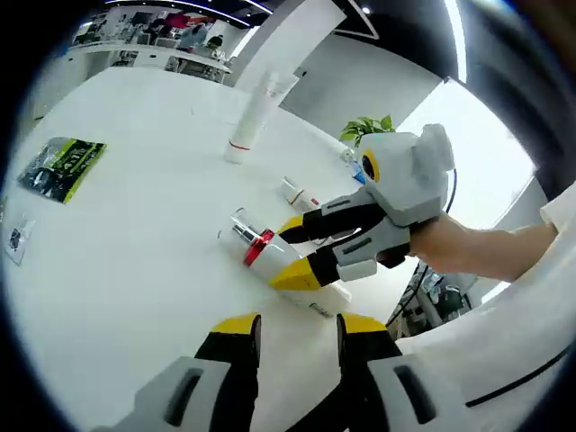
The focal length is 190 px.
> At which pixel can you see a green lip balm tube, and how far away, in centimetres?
I can't tell, because I don't see any green lip balm tube.
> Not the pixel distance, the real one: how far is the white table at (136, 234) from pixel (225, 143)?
28cm
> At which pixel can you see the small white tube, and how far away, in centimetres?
(300, 193), 33cm
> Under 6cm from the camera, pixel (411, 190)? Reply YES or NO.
NO.
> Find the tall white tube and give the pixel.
(253, 112)
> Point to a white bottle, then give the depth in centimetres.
(268, 259), 18cm
